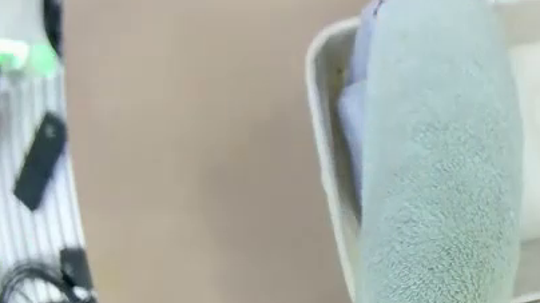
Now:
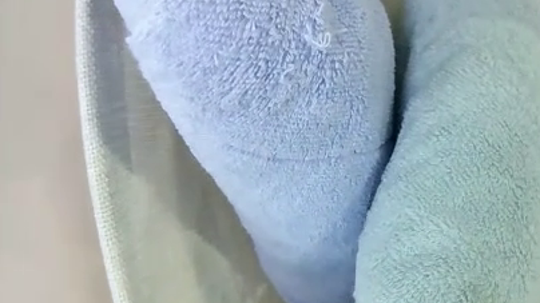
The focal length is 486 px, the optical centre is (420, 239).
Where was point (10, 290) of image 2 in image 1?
[129, 299]
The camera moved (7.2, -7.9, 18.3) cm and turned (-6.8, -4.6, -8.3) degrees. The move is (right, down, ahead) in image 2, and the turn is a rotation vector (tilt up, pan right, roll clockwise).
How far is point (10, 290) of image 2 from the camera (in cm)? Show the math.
Same point in image 1: (129, 299)
Lens distortion: too large to triangulate
Depth ≈ 31.1 cm
